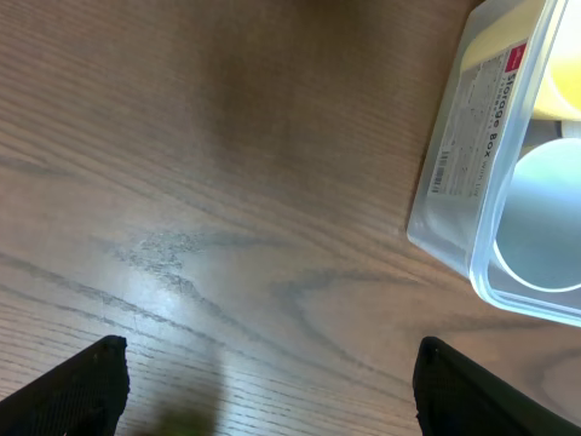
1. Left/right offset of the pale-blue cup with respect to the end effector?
Right 17.0 centimetres.
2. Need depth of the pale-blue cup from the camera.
Roughly 22.1 centimetres.
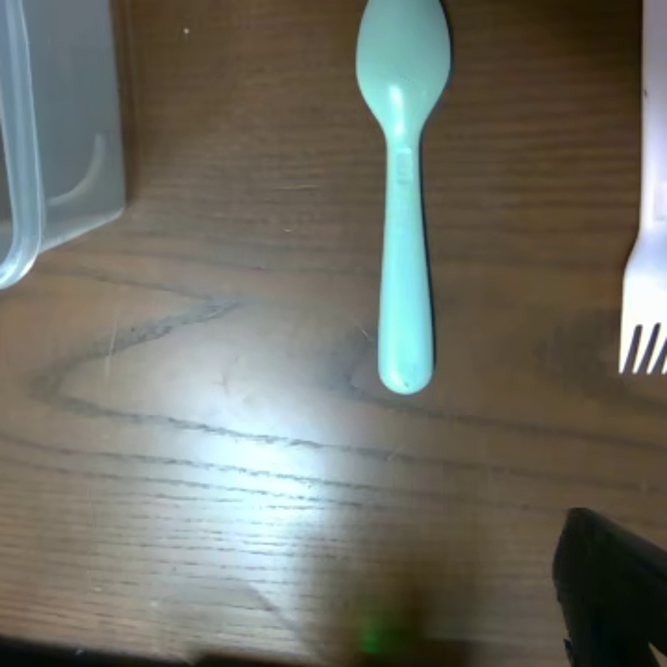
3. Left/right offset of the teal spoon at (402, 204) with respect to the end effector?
Right 5.5 centimetres.
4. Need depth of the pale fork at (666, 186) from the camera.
Roughly 21.5 centimetres.
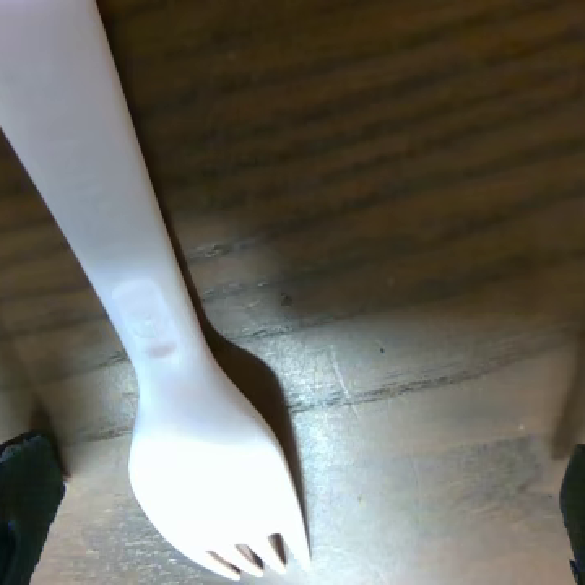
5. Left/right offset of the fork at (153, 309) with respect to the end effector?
Left 2.2 centimetres.
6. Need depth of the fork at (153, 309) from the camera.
Roughly 8.0 centimetres.
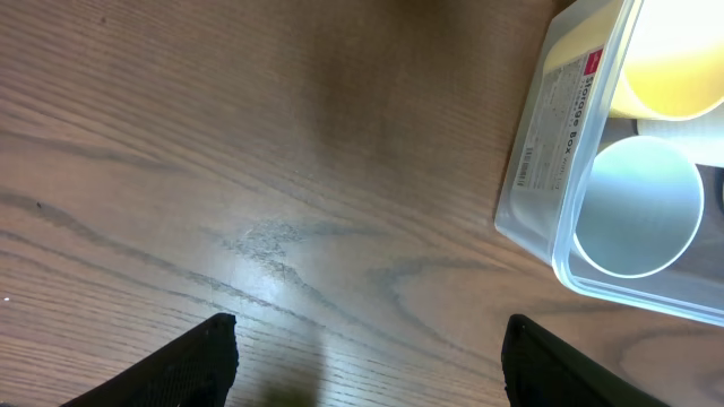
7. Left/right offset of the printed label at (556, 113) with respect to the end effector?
Right 11.1 centimetres.
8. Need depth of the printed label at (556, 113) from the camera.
Roughly 21.1 centimetres.
